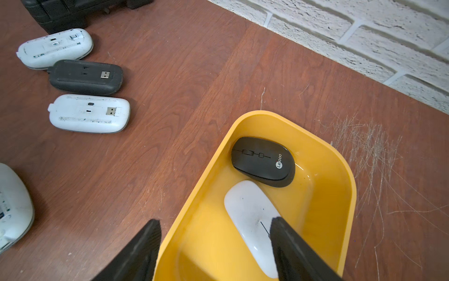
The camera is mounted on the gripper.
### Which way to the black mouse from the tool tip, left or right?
right

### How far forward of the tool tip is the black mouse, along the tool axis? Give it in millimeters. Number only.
127

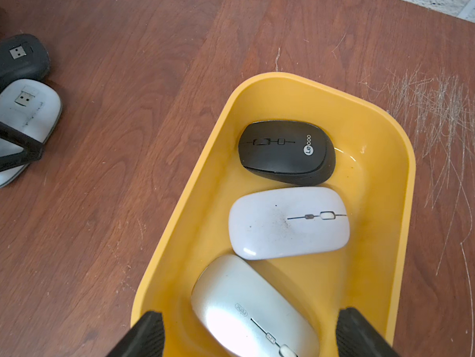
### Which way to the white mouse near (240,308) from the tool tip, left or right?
left

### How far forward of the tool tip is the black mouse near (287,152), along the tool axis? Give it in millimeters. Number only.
170

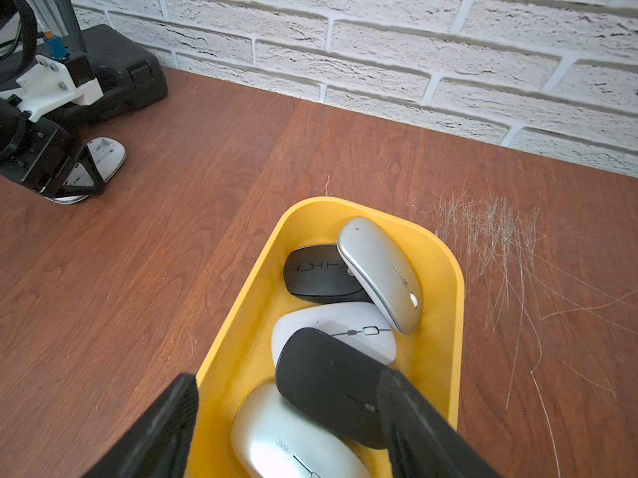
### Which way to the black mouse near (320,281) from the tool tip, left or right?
right

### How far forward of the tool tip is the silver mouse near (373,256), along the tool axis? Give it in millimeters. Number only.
142

